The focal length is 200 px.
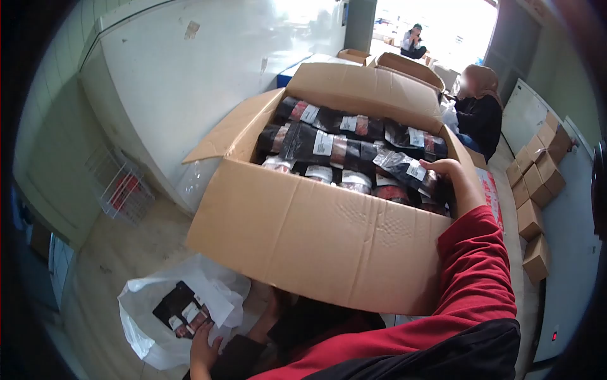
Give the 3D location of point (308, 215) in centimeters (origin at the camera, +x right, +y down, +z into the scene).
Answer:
(-0.4, 4.4, 34.2)

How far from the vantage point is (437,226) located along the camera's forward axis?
329 mm

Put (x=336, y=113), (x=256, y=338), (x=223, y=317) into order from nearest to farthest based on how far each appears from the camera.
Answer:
(x=223, y=317), (x=256, y=338), (x=336, y=113)

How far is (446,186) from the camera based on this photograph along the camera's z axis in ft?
1.50

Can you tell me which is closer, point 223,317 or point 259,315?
point 223,317

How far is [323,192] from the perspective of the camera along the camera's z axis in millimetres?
363

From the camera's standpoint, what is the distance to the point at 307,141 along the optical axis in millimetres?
551

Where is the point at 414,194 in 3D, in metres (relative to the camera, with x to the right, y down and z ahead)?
(0.286, 0.009, 0.481)

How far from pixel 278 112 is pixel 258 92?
0.923 ft

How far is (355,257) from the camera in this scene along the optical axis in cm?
31.0

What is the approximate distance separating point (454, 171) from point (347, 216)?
0.905 feet

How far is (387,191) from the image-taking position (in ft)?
1.57

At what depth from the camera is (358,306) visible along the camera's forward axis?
0.905 feet

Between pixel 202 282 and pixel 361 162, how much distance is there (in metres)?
0.50

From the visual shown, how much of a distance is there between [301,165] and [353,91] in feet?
1.19

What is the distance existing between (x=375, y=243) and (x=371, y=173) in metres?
0.26

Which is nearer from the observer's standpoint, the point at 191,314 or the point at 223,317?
the point at 223,317

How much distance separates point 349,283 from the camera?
0.29 metres

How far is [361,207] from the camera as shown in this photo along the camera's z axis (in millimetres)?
352

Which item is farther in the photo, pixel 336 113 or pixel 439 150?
pixel 336 113

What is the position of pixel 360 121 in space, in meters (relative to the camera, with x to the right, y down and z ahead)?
(0.166, -0.230, 0.603)

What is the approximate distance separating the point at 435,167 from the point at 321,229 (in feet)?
1.13

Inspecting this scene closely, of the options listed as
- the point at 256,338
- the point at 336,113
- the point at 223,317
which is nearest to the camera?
the point at 223,317
